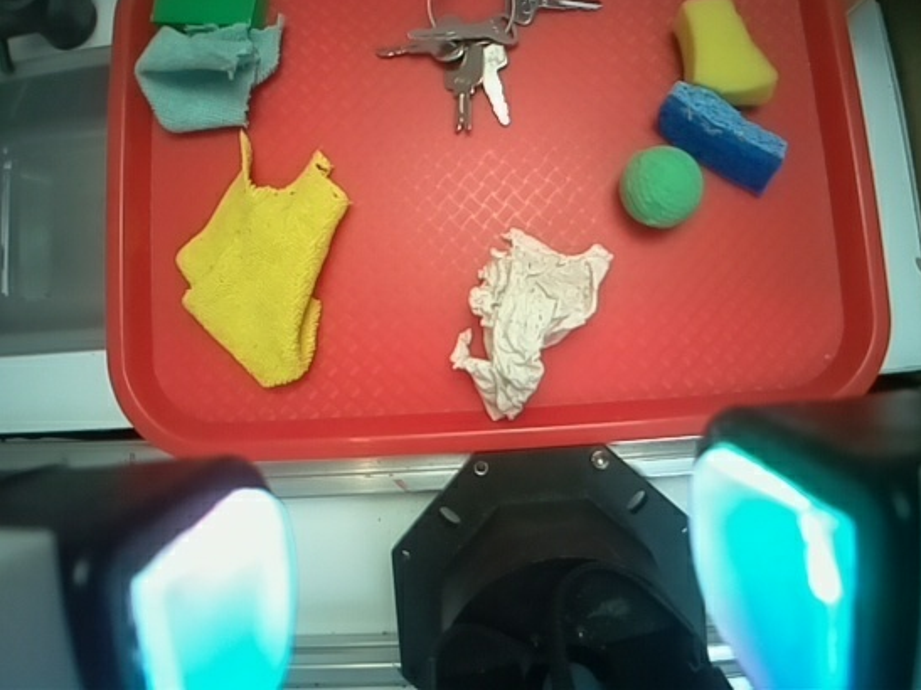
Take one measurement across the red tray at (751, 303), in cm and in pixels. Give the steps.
True span ≈ 40.3 cm
Edge pixels: (110, 196), (865, 150)
Apparent span = √((865 − 110)² + (196 − 150)²) = 756 px
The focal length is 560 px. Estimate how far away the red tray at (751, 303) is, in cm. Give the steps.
Distance = focal length × true span / apparent span = 560 × 40.3 / 756 = 29.9 cm
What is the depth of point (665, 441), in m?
0.284
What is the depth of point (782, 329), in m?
0.297
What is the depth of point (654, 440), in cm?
27.9
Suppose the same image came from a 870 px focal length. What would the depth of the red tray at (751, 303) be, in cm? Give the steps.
Distance = focal length × true span / apparent span = 870 × 40.3 / 756 = 46.4 cm
